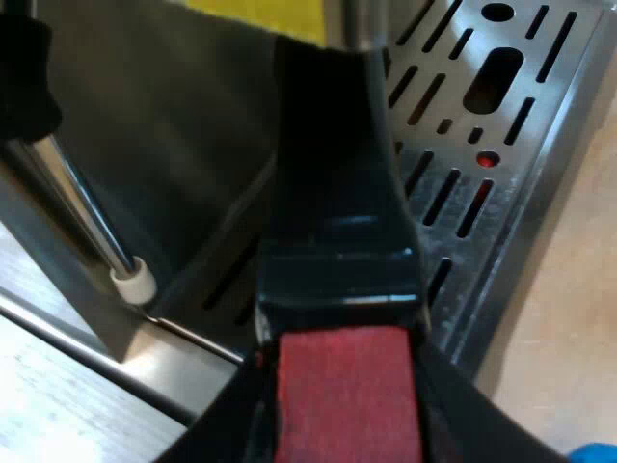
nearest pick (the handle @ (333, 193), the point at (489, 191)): the handle @ (333, 193)
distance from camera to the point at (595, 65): 31 cm
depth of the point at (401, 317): 9 cm
